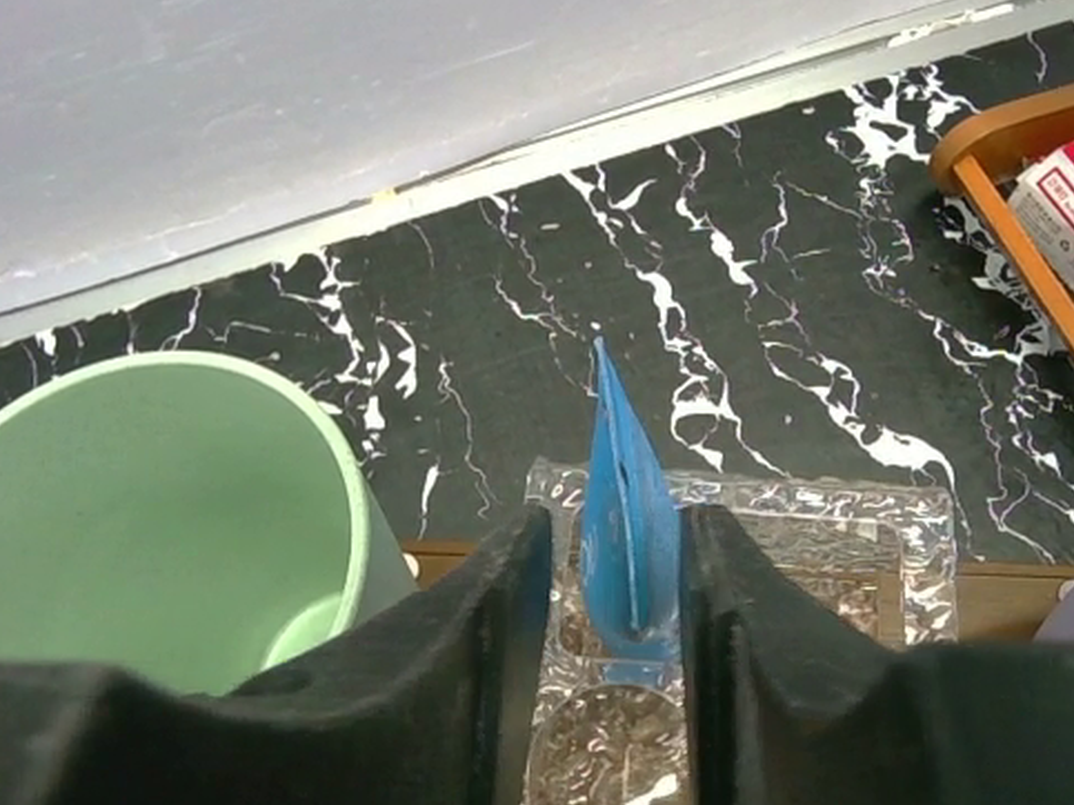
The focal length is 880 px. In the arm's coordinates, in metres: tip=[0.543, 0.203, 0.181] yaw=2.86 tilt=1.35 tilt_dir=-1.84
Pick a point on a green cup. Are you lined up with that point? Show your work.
Green cup: at (163, 514)
Going straight down, the gripper lands at: (614, 520)
Error right in the image ≈ -0.108 m
Error up in the image ≈ 0.020 m
Image right, in the arm's axes = (cos(yaw), sin(yaw)) = (cos(2.86), sin(2.86)) = (-0.961, 0.278)
Image up, in the arm's axes = (-sin(yaw), cos(yaw)) = (-0.278, -0.961)
Move = error right · image right + error up · image up = -0.108 · (-0.961, 0.278) + 0.020 · (-0.278, -0.961) = (0.098, -0.049) m
Target = tip + move = (0.543, 0.203) + (0.098, -0.049) = (0.641, 0.154) m
Length of the move = √(0.098² + (-0.049)²) = 0.110 m
Lined up (within 0.02 m)? 0.110 ≥ 0.02, so no
